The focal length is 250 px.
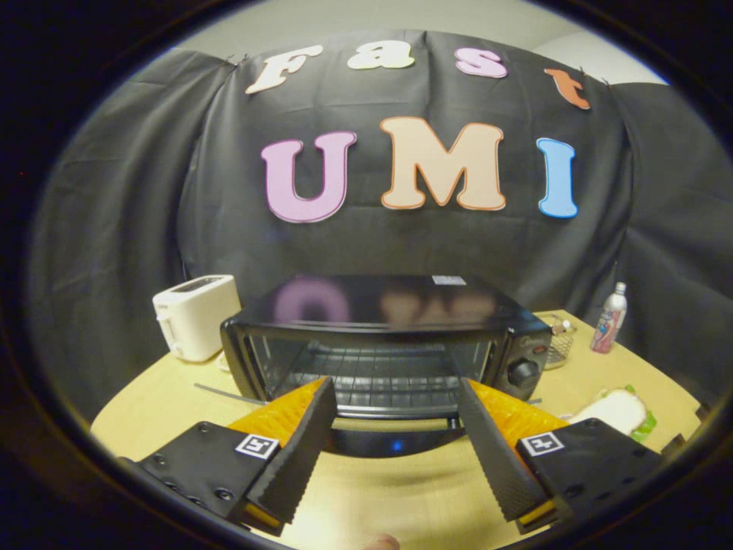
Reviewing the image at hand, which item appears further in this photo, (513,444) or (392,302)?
(392,302)

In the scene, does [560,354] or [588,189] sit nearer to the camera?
[560,354]

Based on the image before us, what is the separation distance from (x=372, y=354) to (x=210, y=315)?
13.02 inches

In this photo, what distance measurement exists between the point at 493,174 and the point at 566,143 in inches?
13.73

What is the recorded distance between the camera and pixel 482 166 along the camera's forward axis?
0.56 m

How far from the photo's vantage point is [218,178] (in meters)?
0.65

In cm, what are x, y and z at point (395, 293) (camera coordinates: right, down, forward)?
(3.3, 2.5, 28.8)

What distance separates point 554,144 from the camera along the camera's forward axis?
1.684ft

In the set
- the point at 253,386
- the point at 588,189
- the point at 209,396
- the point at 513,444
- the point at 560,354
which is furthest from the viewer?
the point at 588,189

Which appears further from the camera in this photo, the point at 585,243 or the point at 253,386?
the point at 585,243

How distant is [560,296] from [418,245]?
0.52 metres

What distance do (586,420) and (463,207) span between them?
638 millimetres

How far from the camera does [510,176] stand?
567 millimetres

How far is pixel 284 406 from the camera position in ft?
0.34

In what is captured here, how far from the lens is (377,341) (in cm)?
19.6

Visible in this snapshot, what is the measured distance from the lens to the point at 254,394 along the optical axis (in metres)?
0.23

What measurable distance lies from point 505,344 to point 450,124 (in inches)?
25.93

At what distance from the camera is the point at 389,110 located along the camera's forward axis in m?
0.55

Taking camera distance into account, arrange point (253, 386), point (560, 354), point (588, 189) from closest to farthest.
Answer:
point (253, 386) < point (560, 354) < point (588, 189)

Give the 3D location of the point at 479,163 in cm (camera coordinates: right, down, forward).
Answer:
(29.3, -35.4, 56.3)

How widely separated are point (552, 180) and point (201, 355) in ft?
3.38

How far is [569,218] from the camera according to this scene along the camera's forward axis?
574mm

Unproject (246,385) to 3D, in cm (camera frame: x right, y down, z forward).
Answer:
(-13.4, 13.2, 22.3)
